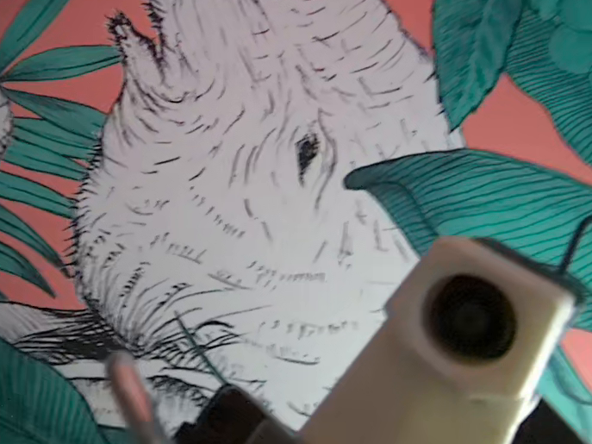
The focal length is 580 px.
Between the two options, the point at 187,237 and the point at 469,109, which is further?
the point at 469,109

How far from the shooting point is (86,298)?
66.7cm

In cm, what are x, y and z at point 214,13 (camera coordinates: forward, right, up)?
(73.3, -10.4, 24.7)

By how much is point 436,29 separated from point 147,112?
360mm

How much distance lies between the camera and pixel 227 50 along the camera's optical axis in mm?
733

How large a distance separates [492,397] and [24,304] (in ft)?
1.998

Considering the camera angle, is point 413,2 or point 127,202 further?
point 413,2

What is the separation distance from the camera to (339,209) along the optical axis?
0.742 metres

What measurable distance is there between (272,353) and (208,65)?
33.6 centimetres

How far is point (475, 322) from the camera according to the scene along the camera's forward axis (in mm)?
174

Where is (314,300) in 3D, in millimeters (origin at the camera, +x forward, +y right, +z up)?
(726, 12, -85)

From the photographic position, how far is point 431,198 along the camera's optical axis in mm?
763

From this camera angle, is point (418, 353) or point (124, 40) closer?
point (418, 353)

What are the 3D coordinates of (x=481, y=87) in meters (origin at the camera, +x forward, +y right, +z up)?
(0.788, 0.202, 0.151)

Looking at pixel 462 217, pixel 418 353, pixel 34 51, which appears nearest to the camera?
pixel 418 353

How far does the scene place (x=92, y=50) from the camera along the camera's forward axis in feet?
2.273

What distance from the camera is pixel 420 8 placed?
2.574 feet

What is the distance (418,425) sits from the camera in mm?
181

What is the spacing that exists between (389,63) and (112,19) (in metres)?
0.345

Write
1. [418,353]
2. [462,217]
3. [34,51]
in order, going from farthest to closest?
[462,217], [34,51], [418,353]

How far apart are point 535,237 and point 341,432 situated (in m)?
0.639

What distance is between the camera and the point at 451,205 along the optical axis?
0.767 metres

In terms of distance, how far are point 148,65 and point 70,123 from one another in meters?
0.121
